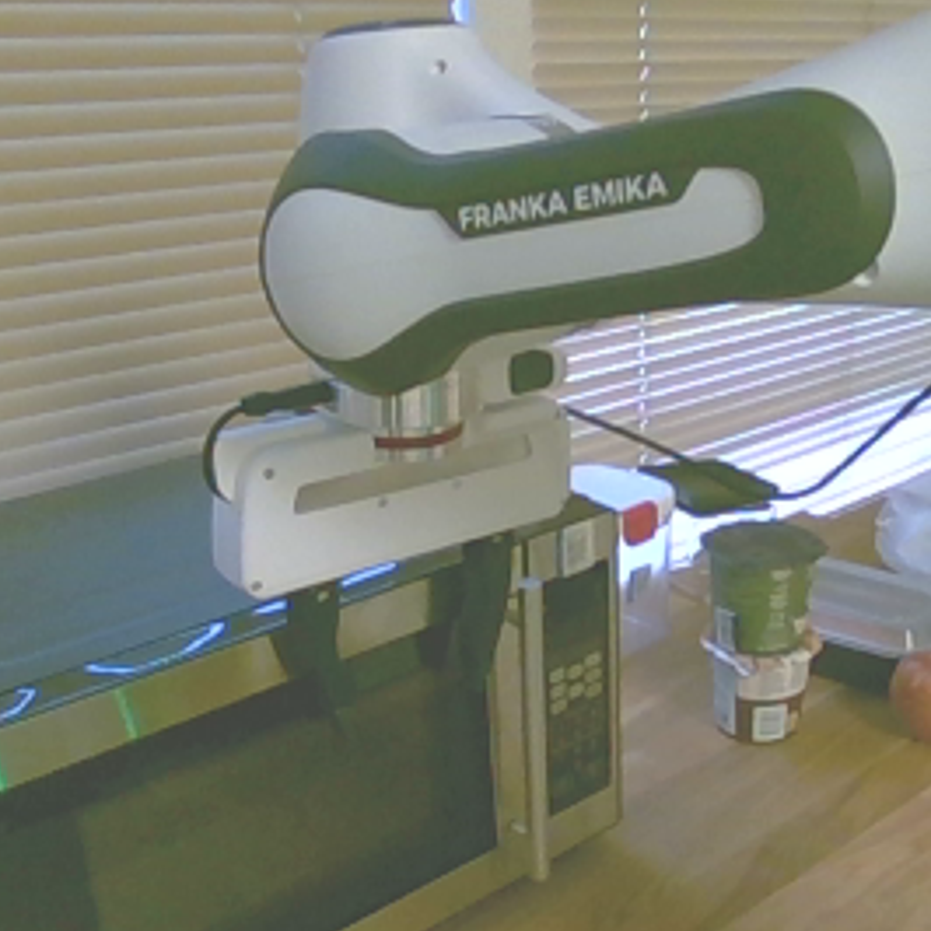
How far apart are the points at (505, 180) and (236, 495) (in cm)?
24.1
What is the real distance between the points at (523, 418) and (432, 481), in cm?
5.8
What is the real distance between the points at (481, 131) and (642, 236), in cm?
13.4
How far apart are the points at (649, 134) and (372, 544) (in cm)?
31.1
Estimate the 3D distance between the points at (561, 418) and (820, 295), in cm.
30.5
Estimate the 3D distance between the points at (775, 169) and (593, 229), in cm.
6.7
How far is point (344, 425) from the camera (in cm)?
67.0
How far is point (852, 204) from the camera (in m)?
0.421
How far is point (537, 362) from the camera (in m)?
0.708
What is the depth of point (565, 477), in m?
0.766
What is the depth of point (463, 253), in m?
0.488
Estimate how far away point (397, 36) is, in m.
0.592
